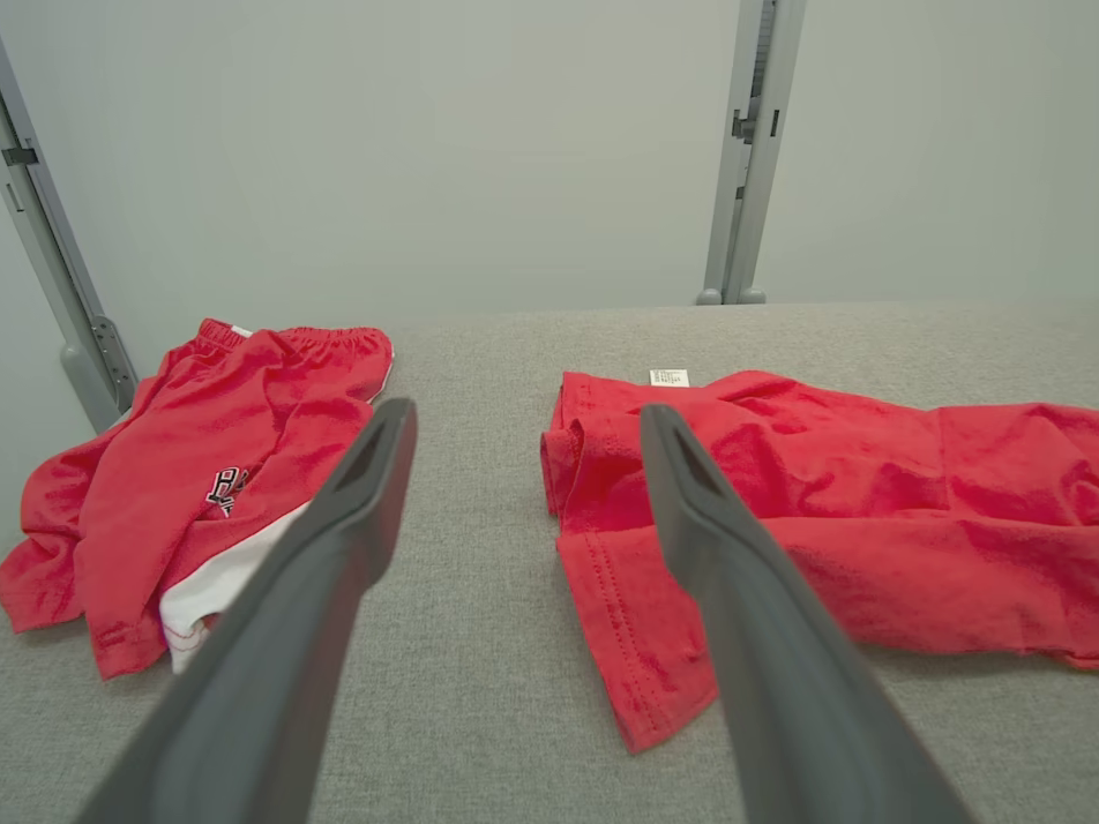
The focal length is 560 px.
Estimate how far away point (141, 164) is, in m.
0.785
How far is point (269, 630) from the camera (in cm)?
6.2
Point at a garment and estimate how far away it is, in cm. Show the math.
Location: (221, 452)
Opposite edges: (37, 627), (319, 329)
Size in the image = √((319 - 37)² + (627 - 329)²) = 410 px
Actual size ≈ 25.1 cm
Depth = focal length × actual size / size in the image = 560 × 25.1 / 410 = 34.3 cm
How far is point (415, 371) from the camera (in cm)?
42.1
